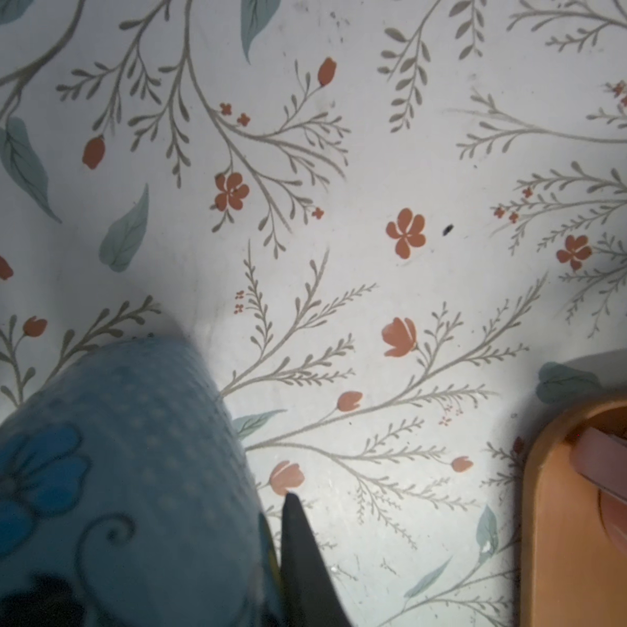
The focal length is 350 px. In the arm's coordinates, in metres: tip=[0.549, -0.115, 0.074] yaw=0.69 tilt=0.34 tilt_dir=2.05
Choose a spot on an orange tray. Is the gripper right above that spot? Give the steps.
Orange tray: at (582, 584)
Where the gripper would land: (251, 426)
Offset right in the image ≈ 0.163 m
Offset up in the image ≈ -0.084 m
Image right, in the arm's axes = (cos(yaw), sin(yaw)) = (cos(0.69), sin(0.69)) = (0.771, 0.637)
Image up, in the arm's axes = (-sin(yaw), cos(yaw)) = (-0.637, 0.771)
Move = offset right × image right + offset up × image up = 0.163 × (0.771, 0.637) + (-0.084) × (-0.637, 0.771) = (0.179, 0.039) m
Goal = tip + move = (0.549, -0.115) + (0.179, 0.039) = (0.728, -0.076) m
Distance to move = √(0.179² + 0.039²) = 0.183 m
Lined up (within 0.02 m)? 0.183 ≥ 0.02, so no
